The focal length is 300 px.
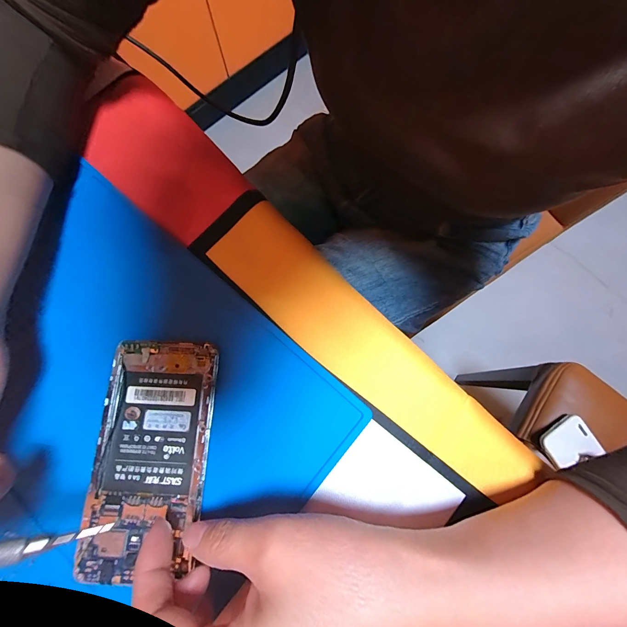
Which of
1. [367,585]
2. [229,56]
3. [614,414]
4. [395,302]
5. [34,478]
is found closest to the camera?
[367,585]

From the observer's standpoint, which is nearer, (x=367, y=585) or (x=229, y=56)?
(x=367, y=585)

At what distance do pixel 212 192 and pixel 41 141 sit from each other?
111 millimetres

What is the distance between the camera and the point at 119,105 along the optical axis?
0.26 metres

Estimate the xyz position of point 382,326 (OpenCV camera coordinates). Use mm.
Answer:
(52, 10, 223)

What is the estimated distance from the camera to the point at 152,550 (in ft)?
0.48

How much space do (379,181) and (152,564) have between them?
36.6cm

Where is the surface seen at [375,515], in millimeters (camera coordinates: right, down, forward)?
(39, 127, 187)

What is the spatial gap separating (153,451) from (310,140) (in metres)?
0.46

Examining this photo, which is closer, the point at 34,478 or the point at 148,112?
the point at 34,478

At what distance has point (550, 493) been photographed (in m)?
0.17

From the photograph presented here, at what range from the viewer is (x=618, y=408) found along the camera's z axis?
0.48 metres

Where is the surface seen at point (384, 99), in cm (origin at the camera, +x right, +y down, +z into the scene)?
(4.9, -14.5, 20.2)

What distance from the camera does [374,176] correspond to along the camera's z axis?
333mm

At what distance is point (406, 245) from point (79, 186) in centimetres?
34.8

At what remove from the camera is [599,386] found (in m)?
0.51

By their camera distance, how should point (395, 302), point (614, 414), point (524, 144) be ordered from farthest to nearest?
point (614, 414) → point (395, 302) → point (524, 144)

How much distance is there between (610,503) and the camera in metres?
0.15

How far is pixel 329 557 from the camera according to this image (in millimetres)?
125

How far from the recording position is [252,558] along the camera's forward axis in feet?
0.43

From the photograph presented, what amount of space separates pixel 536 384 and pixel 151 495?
2.063 feet

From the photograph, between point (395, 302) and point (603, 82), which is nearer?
point (603, 82)

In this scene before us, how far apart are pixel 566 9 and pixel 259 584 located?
26.2 cm
